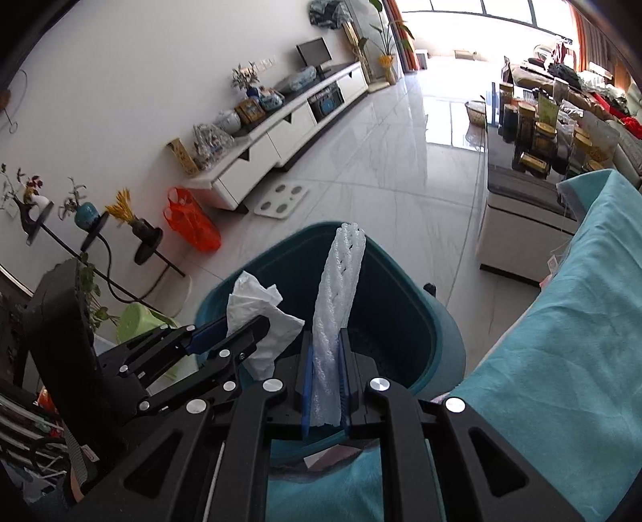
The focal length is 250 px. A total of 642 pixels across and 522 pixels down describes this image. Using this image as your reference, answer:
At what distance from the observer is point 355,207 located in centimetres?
123.1

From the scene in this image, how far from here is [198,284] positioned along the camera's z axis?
1313mm

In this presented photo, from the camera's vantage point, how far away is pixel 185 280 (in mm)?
1375

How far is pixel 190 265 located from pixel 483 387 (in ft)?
5.405

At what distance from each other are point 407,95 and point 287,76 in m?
1.213

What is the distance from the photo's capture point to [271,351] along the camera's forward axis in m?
0.177

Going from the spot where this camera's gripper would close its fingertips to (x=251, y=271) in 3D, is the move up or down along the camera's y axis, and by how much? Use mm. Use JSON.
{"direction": "up", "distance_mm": 43}

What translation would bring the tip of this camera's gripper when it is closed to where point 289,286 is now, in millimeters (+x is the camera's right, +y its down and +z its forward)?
(-40, -27, 159)

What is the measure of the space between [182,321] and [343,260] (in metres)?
1.362

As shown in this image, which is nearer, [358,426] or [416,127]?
[358,426]

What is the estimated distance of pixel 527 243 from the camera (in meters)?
0.566

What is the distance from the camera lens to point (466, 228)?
95.4 cm

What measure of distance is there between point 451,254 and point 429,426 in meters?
0.997

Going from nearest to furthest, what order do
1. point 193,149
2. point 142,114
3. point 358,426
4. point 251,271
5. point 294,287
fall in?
point 358,426 < point 251,271 < point 294,287 < point 142,114 < point 193,149

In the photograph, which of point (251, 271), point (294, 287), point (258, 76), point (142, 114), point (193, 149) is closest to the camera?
point (251, 271)

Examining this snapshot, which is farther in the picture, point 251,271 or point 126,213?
point 126,213

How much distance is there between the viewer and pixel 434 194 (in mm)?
1121

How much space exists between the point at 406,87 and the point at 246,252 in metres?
2.505

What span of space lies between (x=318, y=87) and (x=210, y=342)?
2098 millimetres

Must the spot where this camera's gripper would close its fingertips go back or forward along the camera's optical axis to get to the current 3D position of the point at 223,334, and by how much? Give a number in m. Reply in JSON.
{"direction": "forward", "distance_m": 0.046}

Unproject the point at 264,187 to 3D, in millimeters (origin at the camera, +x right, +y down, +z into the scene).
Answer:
(-414, -636, 1617)

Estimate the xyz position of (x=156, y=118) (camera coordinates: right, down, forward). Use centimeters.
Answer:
(-102.0, -97.7, 100.8)

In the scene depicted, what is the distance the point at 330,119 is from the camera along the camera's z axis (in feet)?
5.855

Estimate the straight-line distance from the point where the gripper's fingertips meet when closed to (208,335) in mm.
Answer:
95

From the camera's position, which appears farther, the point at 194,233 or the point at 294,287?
the point at 194,233

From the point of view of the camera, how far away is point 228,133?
1342mm

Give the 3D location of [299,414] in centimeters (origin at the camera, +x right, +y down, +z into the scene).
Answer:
(-0.7, 4.2, 6.7)
